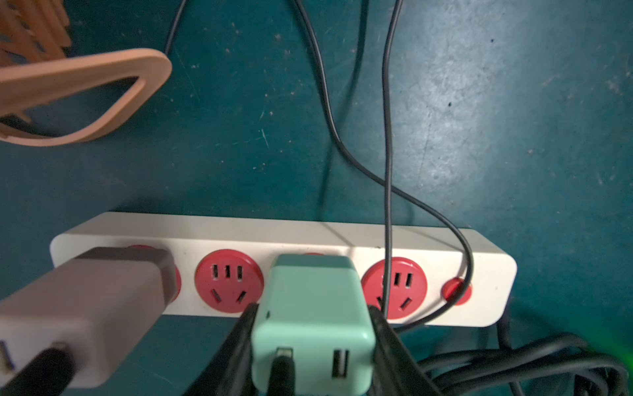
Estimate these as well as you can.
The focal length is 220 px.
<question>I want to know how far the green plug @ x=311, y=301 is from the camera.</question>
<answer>Approx. 7.8 centimetres.</answer>
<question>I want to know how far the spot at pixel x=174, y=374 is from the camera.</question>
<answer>Approx. 16.3 centimetres.</answer>
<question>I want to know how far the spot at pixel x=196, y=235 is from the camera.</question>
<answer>Approx. 10.9 centimetres.</answer>
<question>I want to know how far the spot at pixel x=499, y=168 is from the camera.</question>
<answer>Approx. 12.8 centimetres.</answer>
